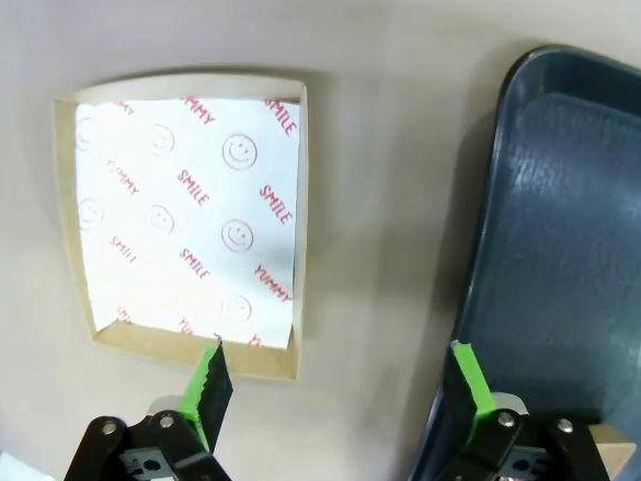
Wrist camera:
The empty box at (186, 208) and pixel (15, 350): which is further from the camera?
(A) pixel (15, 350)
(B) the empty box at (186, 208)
(A) pixel (15, 350)

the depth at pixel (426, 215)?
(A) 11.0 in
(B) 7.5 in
(B) 7.5 in

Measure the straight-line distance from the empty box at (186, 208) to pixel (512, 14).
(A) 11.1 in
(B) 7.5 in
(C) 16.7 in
(B) 7.5 in

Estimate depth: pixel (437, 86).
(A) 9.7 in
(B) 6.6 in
(B) 6.6 in

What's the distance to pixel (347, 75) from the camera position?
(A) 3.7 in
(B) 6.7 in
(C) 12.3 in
(B) 6.7 in

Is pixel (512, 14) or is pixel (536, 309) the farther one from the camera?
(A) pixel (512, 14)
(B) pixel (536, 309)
(B) pixel (536, 309)

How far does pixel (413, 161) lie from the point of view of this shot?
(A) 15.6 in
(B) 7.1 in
(B) 7.1 in

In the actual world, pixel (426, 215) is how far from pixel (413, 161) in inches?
1.1 in

